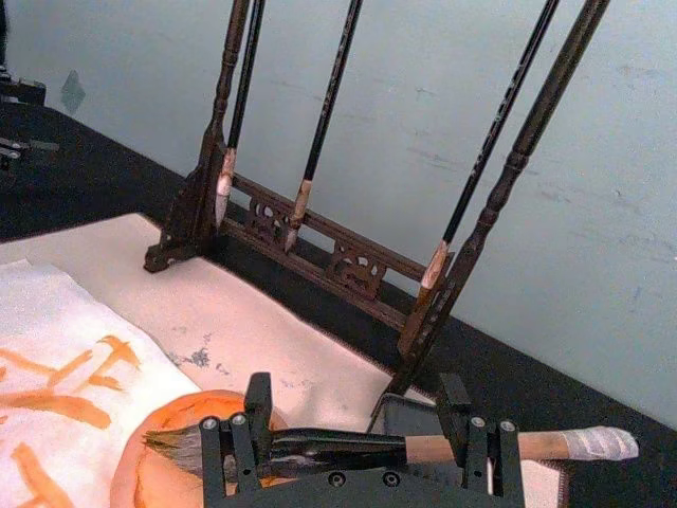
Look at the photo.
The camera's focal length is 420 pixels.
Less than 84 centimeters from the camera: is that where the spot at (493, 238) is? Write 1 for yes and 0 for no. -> 1
